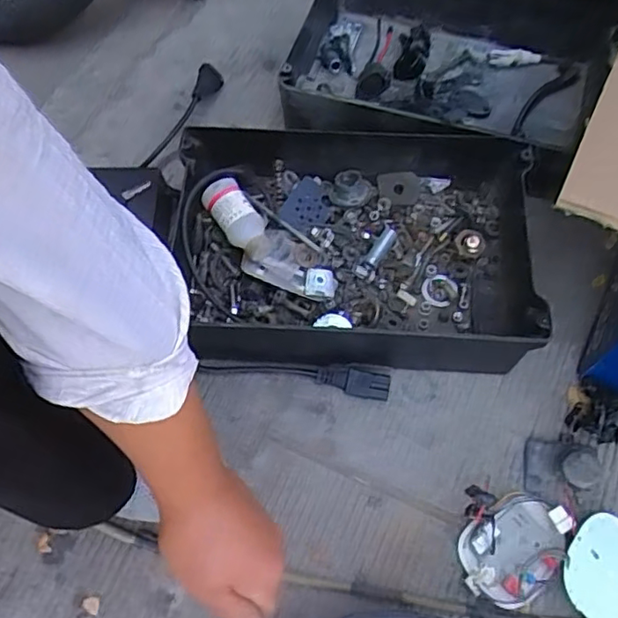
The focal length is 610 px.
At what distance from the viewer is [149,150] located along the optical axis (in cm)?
69.6

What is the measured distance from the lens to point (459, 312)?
592mm

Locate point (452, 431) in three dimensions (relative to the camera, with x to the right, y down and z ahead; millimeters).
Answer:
(129, 111, 550)

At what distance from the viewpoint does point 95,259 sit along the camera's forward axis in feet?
0.885

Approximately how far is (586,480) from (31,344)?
440 millimetres

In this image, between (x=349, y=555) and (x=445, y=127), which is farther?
(x=445, y=127)

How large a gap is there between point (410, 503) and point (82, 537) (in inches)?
10.96

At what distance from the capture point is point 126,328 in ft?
0.932

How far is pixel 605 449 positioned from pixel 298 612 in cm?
29.2

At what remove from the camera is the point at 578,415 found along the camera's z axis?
0.538 metres

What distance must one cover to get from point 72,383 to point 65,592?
0.284 meters

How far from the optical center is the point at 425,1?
2.511ft

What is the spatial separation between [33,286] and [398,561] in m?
0.383

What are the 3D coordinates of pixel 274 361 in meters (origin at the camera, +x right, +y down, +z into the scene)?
(-0.032, 0.048, 0.563)

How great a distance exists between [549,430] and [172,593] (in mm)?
350

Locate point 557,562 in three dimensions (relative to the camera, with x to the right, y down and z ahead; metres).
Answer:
(0.196, 0.199, 0.481)

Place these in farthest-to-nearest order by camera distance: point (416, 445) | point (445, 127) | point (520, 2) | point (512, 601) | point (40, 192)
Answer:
point (520, 2)
point (445, 127)
point (416, 445)
point (512, 601)
point (40, 192)

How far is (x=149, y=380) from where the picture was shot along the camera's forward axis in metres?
0.320

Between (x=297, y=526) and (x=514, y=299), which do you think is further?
(x=514, y=299)

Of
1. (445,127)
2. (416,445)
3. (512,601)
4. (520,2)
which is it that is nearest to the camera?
(512,601)

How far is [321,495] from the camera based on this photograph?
1.715 feet

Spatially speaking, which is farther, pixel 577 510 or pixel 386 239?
pixel 386 239

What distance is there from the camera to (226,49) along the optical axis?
29.09 inches
